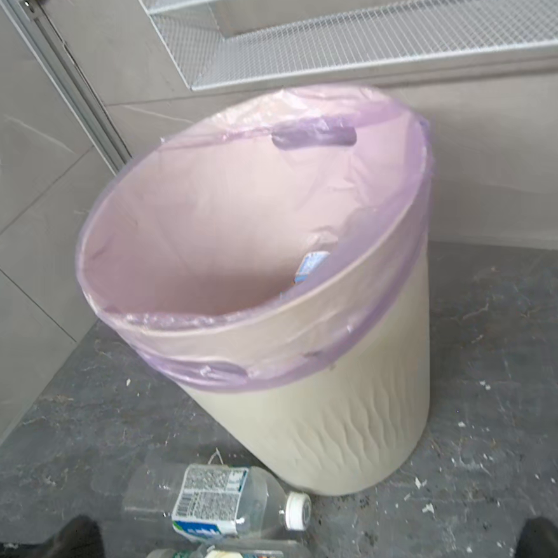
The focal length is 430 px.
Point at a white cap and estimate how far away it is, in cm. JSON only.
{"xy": [297, 511], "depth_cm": 40.6}
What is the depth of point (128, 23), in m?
0.618
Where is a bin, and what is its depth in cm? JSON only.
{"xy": [297, 175], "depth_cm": 44.3}
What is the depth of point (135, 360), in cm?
66.1
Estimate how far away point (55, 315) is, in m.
0.769
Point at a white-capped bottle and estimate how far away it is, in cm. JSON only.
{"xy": [213, 501], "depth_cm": 41.6}
